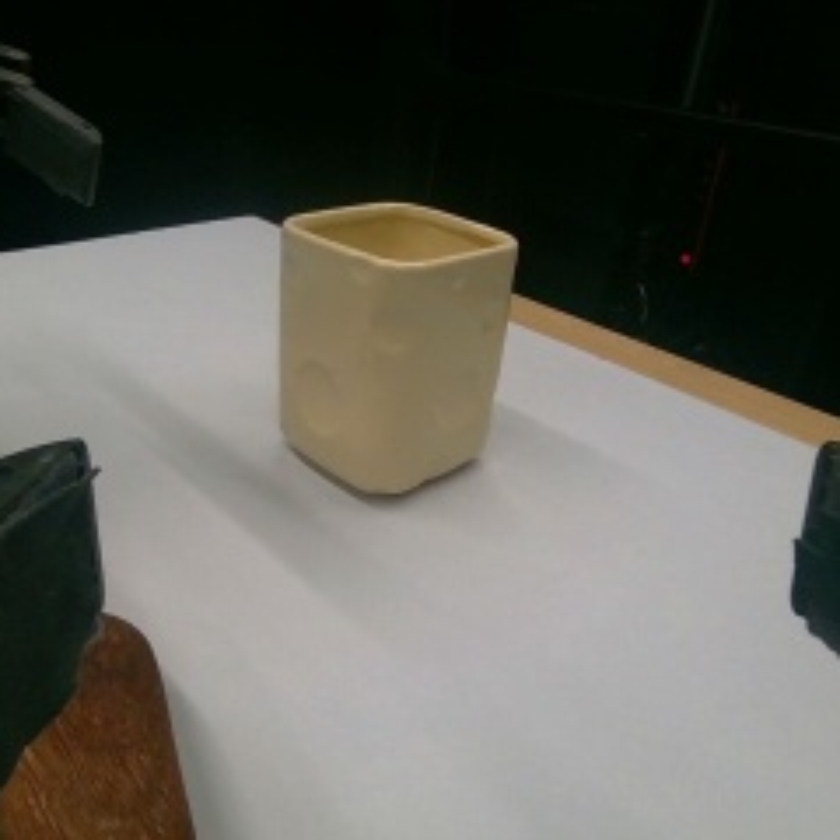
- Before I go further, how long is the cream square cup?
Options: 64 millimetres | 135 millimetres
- 135 millimetres
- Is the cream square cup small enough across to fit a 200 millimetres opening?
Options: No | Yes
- Yes
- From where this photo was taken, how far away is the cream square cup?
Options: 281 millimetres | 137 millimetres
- 281 millimetres
